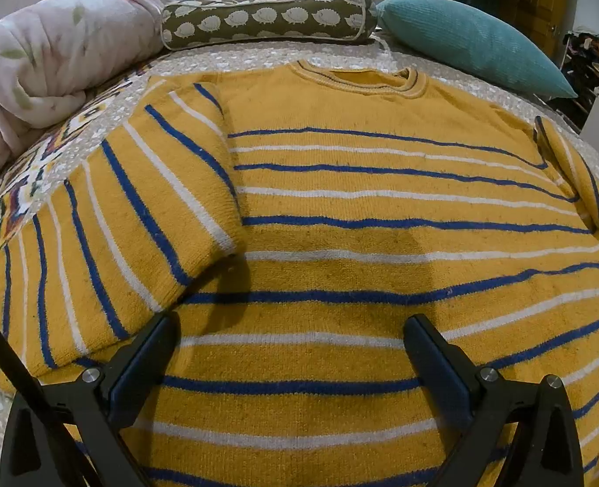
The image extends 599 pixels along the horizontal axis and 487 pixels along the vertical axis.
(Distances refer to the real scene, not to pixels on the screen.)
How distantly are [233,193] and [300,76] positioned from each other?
0.686 ft

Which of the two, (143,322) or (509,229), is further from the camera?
(509,229)

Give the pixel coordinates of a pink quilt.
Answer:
(16, 72)

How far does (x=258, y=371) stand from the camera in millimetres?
97

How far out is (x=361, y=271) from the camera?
124 millimetres

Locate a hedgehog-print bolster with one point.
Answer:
(266, 18)

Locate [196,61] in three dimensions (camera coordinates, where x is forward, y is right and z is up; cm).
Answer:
(35.5, -17.1, 30.6)

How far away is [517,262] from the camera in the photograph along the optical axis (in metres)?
0.122

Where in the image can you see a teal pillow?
[473,40]

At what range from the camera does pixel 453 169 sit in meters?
0.170

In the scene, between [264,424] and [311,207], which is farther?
[311,207]

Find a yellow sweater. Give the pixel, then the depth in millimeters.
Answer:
(359, 216), 144 millimeters

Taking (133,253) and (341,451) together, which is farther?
(133,253)

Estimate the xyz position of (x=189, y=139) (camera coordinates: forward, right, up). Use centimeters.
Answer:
(14.4, -6.6, 6.2)

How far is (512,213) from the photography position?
0.477ft

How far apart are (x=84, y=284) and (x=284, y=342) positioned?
4.05 inches

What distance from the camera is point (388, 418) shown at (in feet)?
0.273

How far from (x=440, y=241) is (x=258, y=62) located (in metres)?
0.354

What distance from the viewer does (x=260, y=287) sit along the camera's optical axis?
0.120m

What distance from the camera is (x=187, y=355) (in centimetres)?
10.0

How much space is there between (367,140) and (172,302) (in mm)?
168
